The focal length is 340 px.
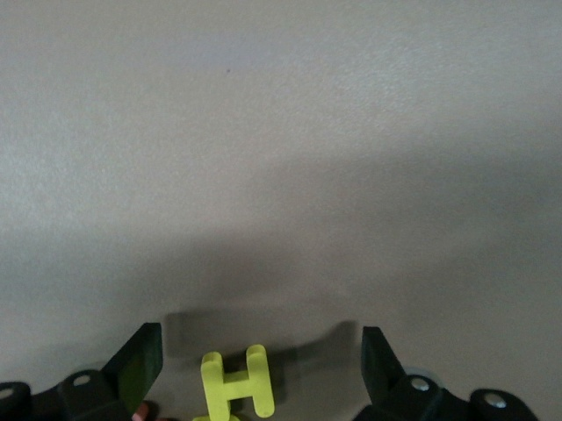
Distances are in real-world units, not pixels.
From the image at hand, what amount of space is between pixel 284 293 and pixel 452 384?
0.095m

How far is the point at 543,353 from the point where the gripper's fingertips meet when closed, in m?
0.138

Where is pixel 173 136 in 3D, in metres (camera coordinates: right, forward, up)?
(-0.046, 0.141, 0.032)

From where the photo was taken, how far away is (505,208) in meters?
0.154

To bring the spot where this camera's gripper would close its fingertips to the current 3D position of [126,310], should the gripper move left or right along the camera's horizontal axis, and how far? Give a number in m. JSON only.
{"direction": "left", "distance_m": 0.059}

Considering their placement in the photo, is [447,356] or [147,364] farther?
[447,356]

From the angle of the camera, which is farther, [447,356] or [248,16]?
[447,356]

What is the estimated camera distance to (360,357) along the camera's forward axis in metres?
0.159

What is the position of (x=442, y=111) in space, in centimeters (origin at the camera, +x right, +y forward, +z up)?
(6.9, 14.7, 4.4)

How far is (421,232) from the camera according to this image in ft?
0.502

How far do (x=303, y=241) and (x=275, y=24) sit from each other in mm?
91

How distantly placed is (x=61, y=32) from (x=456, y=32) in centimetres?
16.1

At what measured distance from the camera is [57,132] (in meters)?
0.137

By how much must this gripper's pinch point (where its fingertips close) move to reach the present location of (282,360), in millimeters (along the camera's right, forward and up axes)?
(10, -8, -6)

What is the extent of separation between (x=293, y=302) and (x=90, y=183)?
0.100 meters

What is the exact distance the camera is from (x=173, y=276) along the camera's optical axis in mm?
148

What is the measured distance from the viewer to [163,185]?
0.143 metres

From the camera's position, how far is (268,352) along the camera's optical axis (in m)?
0.156

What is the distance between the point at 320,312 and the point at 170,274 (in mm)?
69

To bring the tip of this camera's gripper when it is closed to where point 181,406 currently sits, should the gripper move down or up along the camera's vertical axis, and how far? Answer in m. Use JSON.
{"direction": "down", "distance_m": 0.027}

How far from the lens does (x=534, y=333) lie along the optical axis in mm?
163

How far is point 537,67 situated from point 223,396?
199 millimetres

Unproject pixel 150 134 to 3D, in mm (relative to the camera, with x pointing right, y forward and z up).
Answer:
(-55, 140, 33)

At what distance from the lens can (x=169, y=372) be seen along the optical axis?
0.504 ft
